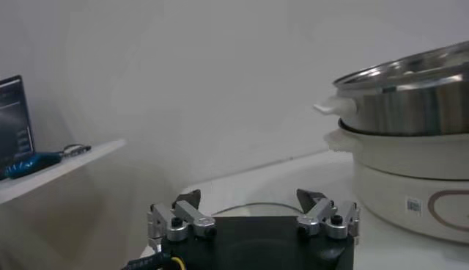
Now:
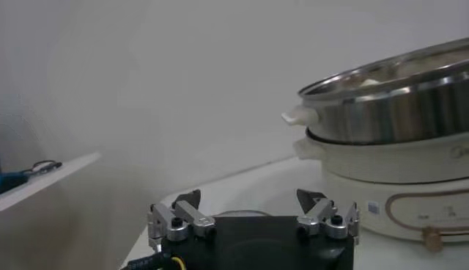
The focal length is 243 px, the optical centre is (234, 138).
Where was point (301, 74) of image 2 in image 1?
[331, 68]
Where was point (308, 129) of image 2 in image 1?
[341, 120]
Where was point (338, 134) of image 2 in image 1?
[376, 125]
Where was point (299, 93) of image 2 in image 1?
[334, 83]
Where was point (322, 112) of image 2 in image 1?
[359, 101]
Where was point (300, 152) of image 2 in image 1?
[333, 145]
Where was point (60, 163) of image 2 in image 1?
[89, 147]
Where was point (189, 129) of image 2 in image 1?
[213, 120]
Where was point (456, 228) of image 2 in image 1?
out of view
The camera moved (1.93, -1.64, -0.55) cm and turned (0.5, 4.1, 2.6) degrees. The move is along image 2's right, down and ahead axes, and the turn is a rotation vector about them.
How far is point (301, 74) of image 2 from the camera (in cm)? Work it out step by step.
Match in image 1: (331, 68)
Lens distortion: small
With the camera's turn undone = (331, 68) rotated by (-0.5, -4.1, -2.6) degrees = (308, 68)
Disparity in x = 308 - 301 = 7 px, too small to triangulate
Depth ≈ 70.2 cm
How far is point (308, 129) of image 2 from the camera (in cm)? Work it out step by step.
Match in image 1: (341, 120)
Lens distortion: small
With the camera's turn undone = (341, 120) rotated by (-0.5, -4.1, -2.6) degrees = (320, 118)
Disparity in x = 320 - 308 = 12 px
Pixels from centre = 320 - 234 = 86 px
Depth = (focal length · move right - pixels from centre · move ahead) / disparity = (243 · 1.93 - 86 · (-0.55)) / 12 = (468.99 - (-47.3)) / 12 = 516.29 / 12 = 43.0 cm
